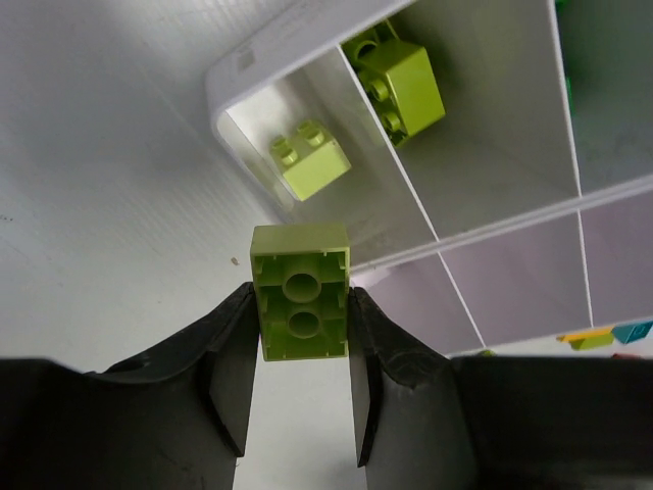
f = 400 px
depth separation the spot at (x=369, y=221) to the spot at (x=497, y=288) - 1.8 in
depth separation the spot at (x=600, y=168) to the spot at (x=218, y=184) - 2.9 in
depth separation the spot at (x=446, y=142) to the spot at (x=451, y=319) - 1.5 in
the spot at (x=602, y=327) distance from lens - 8.2 in
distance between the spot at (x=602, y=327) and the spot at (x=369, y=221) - 5.3 in
